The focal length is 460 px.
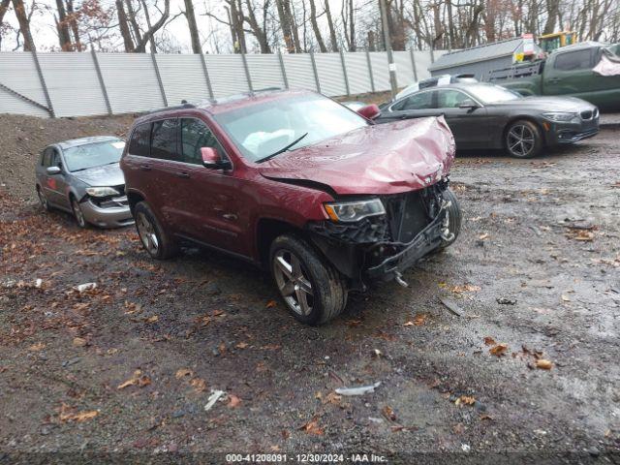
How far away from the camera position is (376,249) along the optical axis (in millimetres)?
3504

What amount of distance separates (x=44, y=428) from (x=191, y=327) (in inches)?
56.3

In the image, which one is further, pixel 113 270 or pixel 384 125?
pixel 113 270

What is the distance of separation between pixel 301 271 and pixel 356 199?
32.7 inches

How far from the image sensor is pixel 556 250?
478 cm

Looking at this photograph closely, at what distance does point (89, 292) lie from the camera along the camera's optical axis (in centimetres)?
558

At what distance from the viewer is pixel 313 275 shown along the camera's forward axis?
3631 mm

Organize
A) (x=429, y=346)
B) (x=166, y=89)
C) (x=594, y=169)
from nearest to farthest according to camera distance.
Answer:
(x=429, y=346), (x=594, y=169), (x=166, y=89)

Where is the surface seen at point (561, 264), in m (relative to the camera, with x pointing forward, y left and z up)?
(4.45, -2.42, -0.31)

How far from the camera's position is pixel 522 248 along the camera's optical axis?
4949 mm

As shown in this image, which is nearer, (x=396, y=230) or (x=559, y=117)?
(x=396, y=230)

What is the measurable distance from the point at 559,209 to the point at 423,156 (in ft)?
9.86

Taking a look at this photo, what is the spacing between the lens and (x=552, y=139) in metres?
8.51

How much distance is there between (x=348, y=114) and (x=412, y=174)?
6.05 feet

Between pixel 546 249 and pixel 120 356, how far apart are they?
430 cm

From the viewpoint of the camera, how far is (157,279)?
18.7ft

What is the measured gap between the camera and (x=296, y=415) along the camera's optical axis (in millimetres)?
2955

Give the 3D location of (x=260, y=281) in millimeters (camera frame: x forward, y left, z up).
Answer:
(5113, 553, -542)

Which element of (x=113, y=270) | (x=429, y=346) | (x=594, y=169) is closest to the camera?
(x=429, y=346)

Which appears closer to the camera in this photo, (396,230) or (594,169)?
(396,230)

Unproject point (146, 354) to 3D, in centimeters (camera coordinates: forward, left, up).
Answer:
(397, 141, -105)

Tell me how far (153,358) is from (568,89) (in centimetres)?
1225

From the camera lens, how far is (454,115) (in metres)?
9.74
